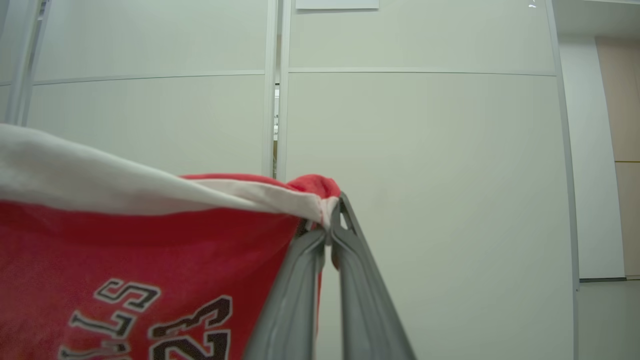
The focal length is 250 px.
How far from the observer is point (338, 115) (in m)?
0.873

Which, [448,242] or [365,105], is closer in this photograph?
[448,242]

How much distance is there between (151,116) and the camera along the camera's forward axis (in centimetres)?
89.5

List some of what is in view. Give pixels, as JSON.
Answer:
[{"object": "garment", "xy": [125, 269]}]

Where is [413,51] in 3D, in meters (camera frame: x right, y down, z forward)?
(0.341, -0.466, 0.896)

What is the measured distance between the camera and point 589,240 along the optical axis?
1.514m

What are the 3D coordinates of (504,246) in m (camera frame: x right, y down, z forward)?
(0.599, 0.219, 0.794)

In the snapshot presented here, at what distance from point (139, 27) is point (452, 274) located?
1453mm

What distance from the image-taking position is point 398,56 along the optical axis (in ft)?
2.938

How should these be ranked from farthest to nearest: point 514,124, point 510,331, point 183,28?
point 183,28 > point 514,124 > point 510,331

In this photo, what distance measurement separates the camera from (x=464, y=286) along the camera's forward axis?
779mm

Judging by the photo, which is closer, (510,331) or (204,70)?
(510,331)

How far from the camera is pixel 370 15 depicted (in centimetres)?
92.0

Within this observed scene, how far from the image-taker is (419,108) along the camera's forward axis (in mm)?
867

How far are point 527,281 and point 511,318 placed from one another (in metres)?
0.129

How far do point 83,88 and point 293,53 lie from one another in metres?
0.834

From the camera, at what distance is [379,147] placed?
853 mm

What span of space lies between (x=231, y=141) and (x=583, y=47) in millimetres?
2356
